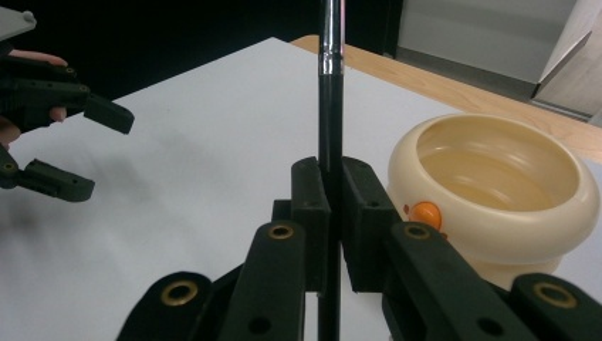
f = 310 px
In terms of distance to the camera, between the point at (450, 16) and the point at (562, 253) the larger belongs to the point at (450, 16).
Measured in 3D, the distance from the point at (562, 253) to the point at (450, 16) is 173 centimeters.
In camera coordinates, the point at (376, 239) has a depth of 8 centimeters.
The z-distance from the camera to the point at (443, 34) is 161 centimeters.
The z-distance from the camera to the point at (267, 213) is 28 centimeters.
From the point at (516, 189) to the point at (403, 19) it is 180 centimeters.
